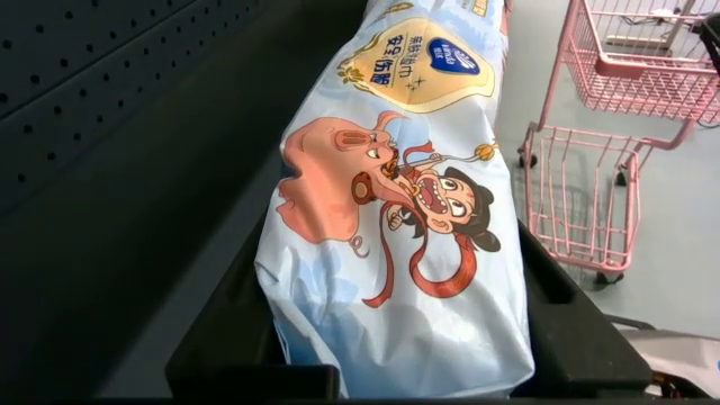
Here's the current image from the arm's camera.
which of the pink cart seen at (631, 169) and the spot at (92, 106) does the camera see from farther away the pink cart seen at (631, 169)
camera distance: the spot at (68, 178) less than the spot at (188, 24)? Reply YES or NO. YES
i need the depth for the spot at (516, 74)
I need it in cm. 213.2 cm
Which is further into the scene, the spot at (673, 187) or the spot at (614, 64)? the spot at (673, 187)
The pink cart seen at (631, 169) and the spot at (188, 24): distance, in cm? 174.2 cm
